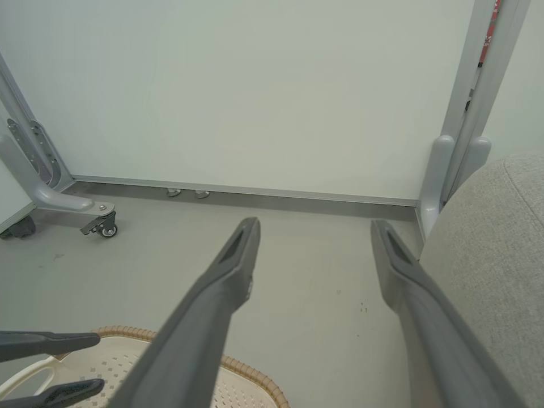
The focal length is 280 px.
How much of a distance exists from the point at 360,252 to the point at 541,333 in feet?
1.48

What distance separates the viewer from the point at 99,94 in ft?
2.10

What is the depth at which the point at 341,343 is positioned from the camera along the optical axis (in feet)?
1.45

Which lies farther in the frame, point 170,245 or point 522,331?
point 170,245

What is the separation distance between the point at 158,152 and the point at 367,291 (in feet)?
1.86

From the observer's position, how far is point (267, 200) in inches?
30.60

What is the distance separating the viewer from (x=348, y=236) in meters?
0.63

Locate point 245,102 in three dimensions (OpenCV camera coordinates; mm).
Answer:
(-52, -202, 565)

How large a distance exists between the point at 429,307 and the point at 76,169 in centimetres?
94.0

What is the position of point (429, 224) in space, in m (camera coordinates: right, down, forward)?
(0.317, 0.041, 0.524)

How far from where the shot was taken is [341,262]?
57.5 centimetres

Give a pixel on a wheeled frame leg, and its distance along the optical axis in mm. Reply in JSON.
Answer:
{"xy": [105, 224], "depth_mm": 695}

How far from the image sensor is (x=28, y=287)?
0.62 meters

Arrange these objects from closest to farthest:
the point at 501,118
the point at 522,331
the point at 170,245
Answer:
the point at 522,331 < the point at 501,118 < the point at 170,245

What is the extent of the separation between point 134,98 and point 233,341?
530mm

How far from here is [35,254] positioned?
69.5 cm

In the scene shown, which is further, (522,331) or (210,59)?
(210,59)

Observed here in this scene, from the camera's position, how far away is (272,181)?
664mm
